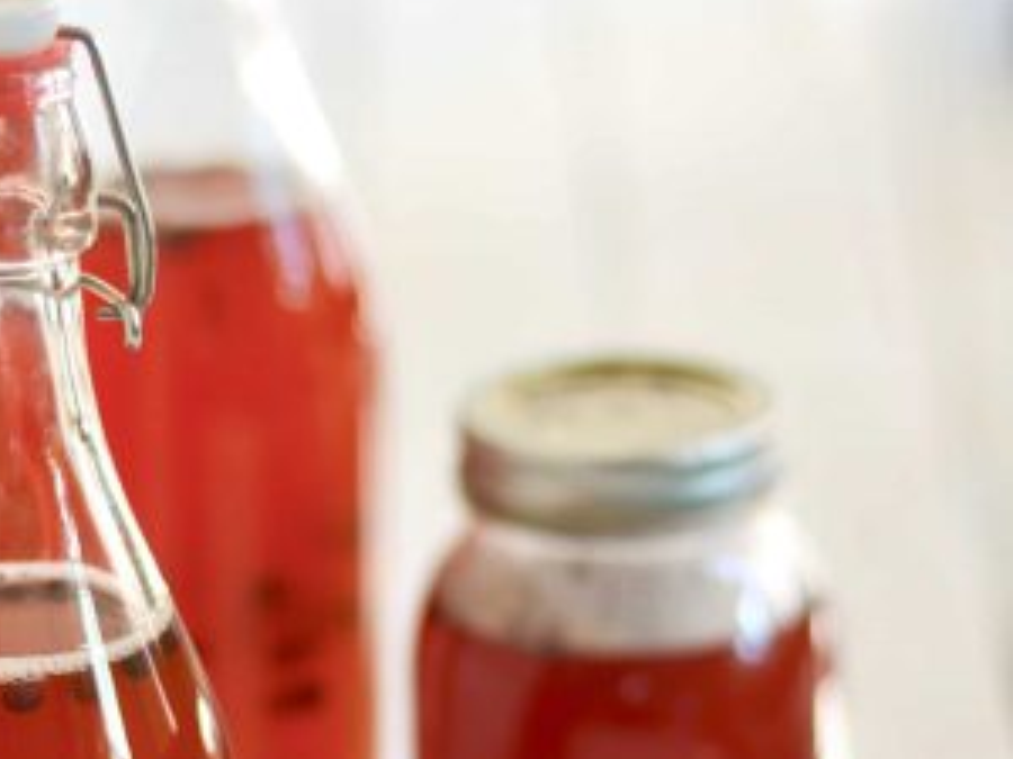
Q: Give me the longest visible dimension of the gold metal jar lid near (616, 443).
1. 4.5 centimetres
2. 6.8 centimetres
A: 2
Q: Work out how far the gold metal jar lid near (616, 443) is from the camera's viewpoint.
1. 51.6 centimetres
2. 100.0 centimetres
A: 2
